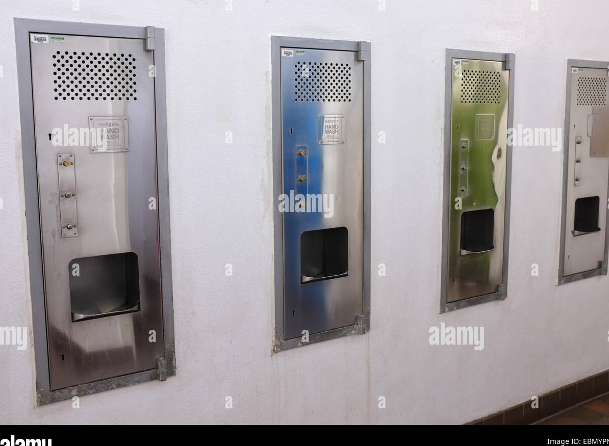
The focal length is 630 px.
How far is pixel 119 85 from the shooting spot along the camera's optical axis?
7.29ft

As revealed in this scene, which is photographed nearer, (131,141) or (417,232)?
(131,141)

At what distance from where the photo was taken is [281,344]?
272cm

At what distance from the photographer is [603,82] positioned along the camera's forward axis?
12.3 ft

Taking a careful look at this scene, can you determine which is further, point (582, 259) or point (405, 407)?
point (582, 259)

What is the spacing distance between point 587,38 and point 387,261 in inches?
73.7

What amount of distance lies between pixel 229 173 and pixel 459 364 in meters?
1.69

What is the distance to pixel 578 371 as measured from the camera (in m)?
3.94

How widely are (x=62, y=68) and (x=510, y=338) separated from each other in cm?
271

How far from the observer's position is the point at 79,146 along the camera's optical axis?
7.10 feet

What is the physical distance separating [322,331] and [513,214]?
134cm

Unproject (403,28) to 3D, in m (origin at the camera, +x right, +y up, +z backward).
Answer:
(0.45, 0.89, -2.89)

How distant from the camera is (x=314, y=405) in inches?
112

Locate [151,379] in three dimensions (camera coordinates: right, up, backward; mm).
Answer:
(-589, -606, -2426)

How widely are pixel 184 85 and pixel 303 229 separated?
0.78 meters

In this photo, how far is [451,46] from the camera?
307 cm

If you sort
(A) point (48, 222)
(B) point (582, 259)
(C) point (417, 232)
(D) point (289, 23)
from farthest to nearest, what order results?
(B) point (582, 259)
(C) point (417, 232)
(D) point (289, 23)
(A) point (48, 222)

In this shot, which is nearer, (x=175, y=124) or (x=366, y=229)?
(x=175, y=124)

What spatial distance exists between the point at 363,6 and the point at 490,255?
1.47 m

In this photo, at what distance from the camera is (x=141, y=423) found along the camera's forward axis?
7.98ft

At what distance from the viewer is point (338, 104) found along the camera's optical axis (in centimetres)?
270

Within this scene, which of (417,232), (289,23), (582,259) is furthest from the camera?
(582,259)
